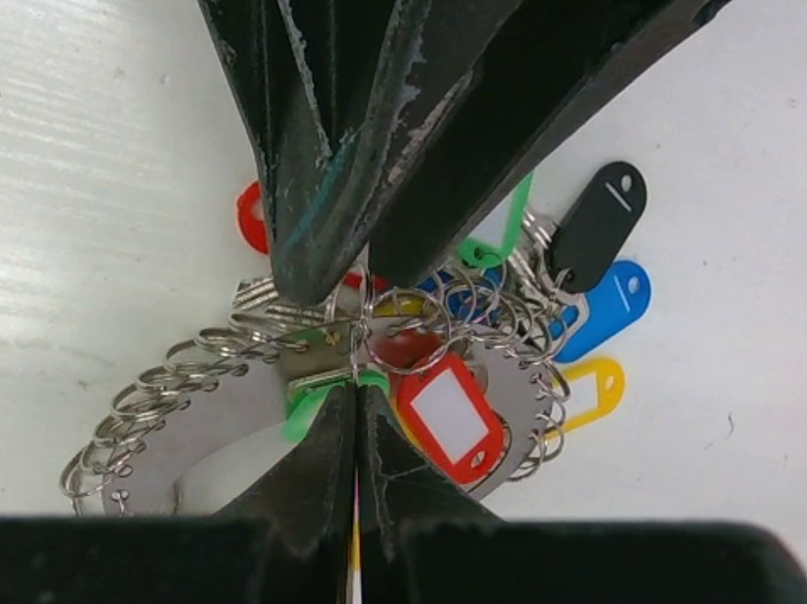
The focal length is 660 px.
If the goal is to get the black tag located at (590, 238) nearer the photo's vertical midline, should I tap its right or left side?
right

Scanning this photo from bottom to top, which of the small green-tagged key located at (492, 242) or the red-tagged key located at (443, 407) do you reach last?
the small green-tagged key

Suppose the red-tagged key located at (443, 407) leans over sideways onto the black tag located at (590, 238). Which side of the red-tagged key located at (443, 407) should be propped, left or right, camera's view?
right

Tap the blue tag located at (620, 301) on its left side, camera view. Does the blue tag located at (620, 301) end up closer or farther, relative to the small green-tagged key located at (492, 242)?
farther

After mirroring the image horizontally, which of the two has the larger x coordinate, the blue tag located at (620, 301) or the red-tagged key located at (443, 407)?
the red-tagged key

